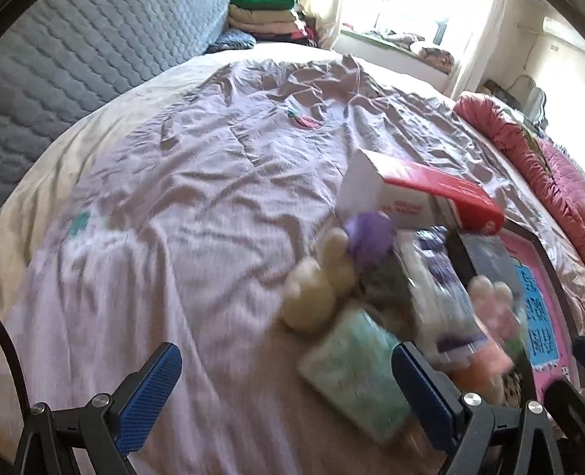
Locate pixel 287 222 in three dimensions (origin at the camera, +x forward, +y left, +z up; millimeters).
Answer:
(236, 4, 13)

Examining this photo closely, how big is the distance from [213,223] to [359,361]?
0.537ft

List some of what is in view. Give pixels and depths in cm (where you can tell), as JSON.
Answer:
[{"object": "mint tissue pack", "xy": [353, 378], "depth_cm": 12.7}, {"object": "cream plush toy", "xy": [311, 293], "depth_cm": 15.4}, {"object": "pink quilt", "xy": [561, 186]}]

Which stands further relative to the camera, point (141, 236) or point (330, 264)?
point (141, 236)

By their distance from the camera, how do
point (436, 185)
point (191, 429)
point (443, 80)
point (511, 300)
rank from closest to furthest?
point (191, 429)
point (511, 300)
point (436, 185)
point (443, 80)

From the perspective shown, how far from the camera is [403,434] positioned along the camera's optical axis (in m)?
0.13

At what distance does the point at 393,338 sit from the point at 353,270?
0.05m

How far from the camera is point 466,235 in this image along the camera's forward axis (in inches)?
8.33

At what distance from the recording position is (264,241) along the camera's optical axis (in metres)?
0.22

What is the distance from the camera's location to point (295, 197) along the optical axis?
0.27 meters

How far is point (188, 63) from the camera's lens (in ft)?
2.22

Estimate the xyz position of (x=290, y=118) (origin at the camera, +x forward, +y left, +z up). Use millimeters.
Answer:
(414, 2, 206)

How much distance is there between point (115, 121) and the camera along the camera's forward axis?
327mm

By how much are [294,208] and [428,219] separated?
0.13 meters

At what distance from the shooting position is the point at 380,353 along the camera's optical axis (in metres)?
0.13

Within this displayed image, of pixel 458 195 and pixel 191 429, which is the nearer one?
pixel 191 429

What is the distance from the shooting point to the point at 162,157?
27.0 cm

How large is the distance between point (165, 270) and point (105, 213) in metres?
0.10
